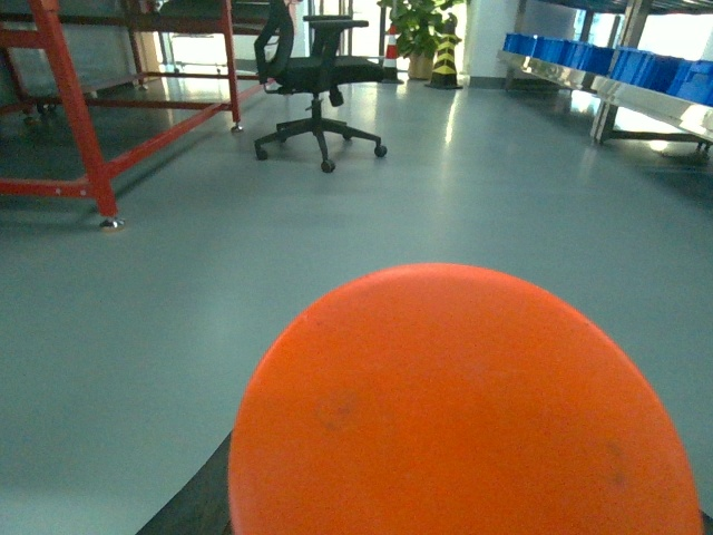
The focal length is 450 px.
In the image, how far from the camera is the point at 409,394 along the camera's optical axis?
7.2 cm

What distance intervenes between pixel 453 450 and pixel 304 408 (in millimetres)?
24

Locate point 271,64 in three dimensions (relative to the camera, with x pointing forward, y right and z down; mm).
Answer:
(2011, -413, -960)

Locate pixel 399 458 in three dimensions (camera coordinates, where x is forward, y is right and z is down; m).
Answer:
(0.067, 0.005, 0.027)

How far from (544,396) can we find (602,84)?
9.197ft

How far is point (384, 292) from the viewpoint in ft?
0.268

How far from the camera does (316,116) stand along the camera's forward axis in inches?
87.50

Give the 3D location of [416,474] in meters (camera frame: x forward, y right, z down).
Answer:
(0.066, 0.008, 0.029)

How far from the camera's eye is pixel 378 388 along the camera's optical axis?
7.3 cm

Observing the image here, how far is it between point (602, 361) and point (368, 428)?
40 mm

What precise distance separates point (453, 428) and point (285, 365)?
0.030m

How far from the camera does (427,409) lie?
7.0cm

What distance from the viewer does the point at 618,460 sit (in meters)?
0.067

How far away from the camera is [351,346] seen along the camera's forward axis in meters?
0.078

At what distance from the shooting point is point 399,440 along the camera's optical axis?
68 mm

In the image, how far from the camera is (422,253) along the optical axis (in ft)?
4.643
